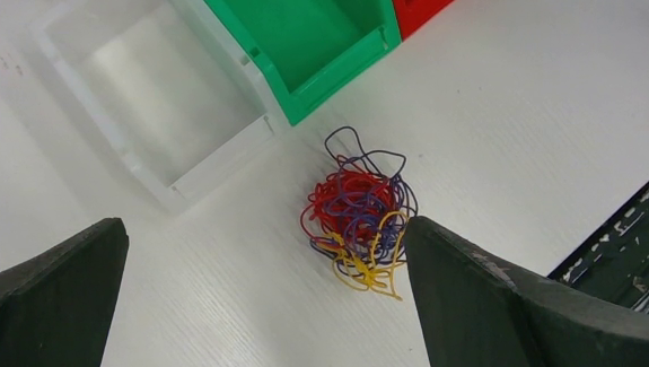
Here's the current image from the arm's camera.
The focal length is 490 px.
Question: Estimate the true distance between point x=325, y=3 and point x=392, y=190. Measure in centimeters.
Answer: 18.2 cm

Question: Point x=288, y=35 is further than point x=114, y=261 by how much (centimeters)?
Answer: 30.8 cm

Question: How far is point x=27, y=355 away from point x=288, y=35 (centimeters)?
Answer: 39.4 cm

